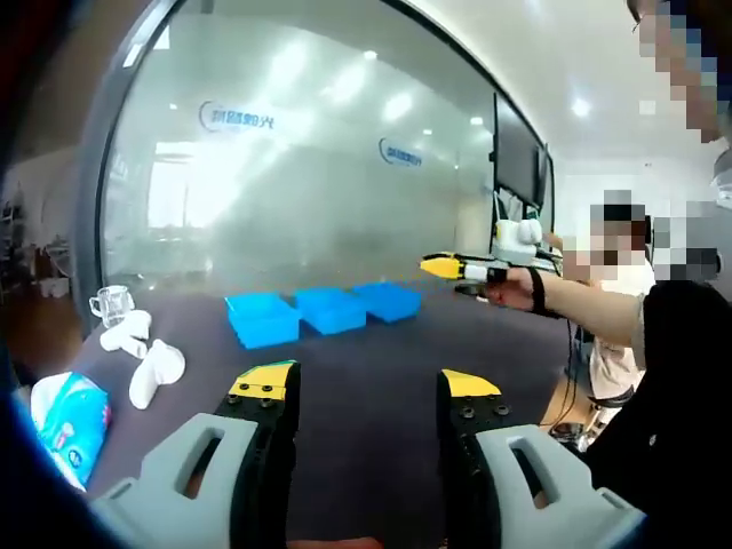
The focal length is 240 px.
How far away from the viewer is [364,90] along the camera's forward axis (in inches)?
29.57

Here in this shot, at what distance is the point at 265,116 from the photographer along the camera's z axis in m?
0.573

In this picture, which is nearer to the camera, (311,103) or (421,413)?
(421,413)

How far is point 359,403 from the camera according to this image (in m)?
0.273

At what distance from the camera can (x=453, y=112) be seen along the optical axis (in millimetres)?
1088

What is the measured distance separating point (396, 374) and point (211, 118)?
774mm

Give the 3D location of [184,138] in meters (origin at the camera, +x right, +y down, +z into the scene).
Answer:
(-0.513, -0.347, 0.443)

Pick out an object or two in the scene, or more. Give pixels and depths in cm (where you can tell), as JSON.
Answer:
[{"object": "glass wall", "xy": [309, 160]}, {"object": "dark counter", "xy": [378, 343], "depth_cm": 45.3}]

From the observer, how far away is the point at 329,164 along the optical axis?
2.431 ft

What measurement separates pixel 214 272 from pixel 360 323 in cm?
43.7

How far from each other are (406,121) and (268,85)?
59.4cm

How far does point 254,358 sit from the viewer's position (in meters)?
0.346

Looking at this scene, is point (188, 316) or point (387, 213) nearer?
point (188, 316)

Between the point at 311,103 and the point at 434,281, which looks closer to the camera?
the point at 311,103

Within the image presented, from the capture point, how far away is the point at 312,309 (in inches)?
18.98

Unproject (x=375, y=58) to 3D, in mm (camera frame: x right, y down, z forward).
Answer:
(16, -871, 742)

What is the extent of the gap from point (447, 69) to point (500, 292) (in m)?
1.376

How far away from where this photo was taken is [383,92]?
31.66 inches
